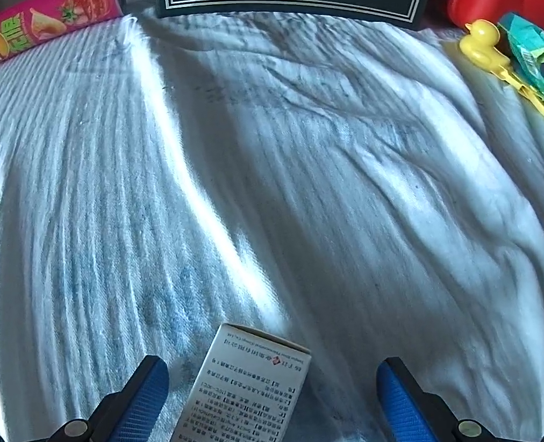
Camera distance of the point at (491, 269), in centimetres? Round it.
It's about 14 centimetres away.

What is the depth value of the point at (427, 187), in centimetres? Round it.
About 16 centimetres from the camera.

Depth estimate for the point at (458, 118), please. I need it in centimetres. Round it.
I'd estimate 19 centimetres.

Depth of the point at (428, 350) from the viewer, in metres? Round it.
The camera is 0.12 metres from the point at (428, 350).

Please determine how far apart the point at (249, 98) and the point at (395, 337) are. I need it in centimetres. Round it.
Somewhere around 15 centimetres.

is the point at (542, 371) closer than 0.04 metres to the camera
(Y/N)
N

